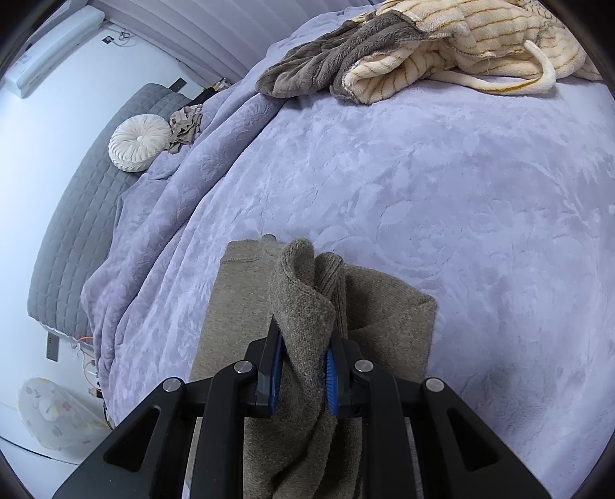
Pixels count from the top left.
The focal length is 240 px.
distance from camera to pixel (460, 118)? 0.154 m
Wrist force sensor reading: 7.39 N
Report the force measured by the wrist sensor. 7.39 N
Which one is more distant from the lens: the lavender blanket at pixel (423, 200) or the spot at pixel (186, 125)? The spot at pixel (186, 125)
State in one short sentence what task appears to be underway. The gripper seems to be handling a garment on a bed, possibly to fold it.
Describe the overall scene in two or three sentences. A black two-fingered gripper holds a bunched-up part of an olive-brown garment over a bed with a lavender plush cover. A striped cream fabric and a dark grey one lie in a heap at the far side of the bed. To the left are a grey quilted headboard-like panel, a round white pleated cushion and a white wall.
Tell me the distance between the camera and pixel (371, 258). 0.182 m
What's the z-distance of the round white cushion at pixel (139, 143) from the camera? 0.896 m
